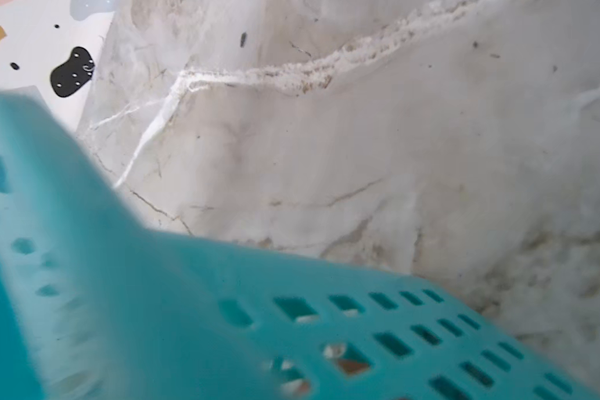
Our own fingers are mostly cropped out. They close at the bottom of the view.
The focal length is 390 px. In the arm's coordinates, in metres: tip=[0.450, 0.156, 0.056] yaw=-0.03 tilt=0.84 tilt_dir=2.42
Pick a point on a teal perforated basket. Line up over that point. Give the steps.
Teal perforated basket: at (248, 380)
Going straight down, the gripper lands at: (433, 337)
Error right in the image ≈ 0.027 m (measured in the arm's xy plane; from this camera angle, the point appears left of the landing spot)
Error up in the image ≈ 0.028 m (measured in the arm's xy plane; from this camera angle, the point appears below the landing spot)
Image right, in the arm's axes = (cos(yaw), sin(yaw)) = (cos(-0.03), sin(-0.03)) = (1.000, -0.030)
Image up, in the arm's axes = (-sin(yaw), cos(yaw)) = (0.030, 1.000)
Move = error right × image right + error up × image up = 0.027 × (1.000, -0.030) + 0.028 × (0.030, 1.000) = (0.028, 0.027) m
New position = tip + move = (0.450, 0.156) + (0.028, 0.027) = (0.478, 0.183) m
Distance to move = √(0.028² + 0.027²) = 0.039 m
Lined up before moving (within 0.02 m)? 0.039 ≥ 0.02, so no
